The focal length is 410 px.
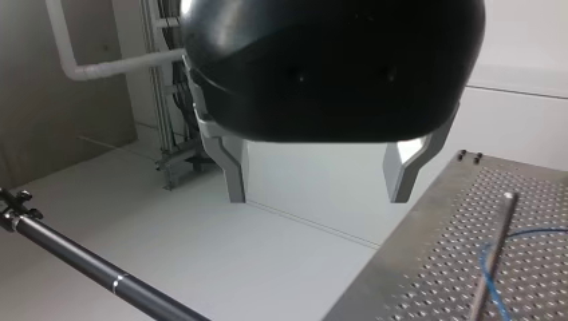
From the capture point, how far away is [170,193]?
2074mm

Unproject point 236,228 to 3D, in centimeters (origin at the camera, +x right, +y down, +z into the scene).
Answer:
(-22.9, 24.0, 177.8)

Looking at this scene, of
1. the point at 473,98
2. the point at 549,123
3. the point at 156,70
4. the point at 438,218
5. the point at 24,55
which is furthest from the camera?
the point at 24,55

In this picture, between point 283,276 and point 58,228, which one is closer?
point 283,276

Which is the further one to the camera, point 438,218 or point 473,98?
point 473,98

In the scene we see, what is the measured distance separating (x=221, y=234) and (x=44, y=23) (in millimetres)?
1517

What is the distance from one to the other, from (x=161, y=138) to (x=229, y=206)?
510 millimetres

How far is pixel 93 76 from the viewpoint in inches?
62.73

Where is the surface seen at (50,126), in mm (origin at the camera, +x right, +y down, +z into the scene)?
(-1348, -265, 2311)

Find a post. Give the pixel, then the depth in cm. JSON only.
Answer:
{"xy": [494, 254], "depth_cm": 36.6}

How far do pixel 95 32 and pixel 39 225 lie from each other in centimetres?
206.7

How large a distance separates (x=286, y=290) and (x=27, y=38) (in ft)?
6.138

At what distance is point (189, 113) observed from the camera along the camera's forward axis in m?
2.108

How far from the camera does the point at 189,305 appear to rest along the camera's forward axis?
4.493ft

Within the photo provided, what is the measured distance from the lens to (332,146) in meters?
1.556

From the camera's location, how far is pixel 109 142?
2.626m

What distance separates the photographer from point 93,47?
2365 mm

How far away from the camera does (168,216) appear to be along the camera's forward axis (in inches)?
74.09
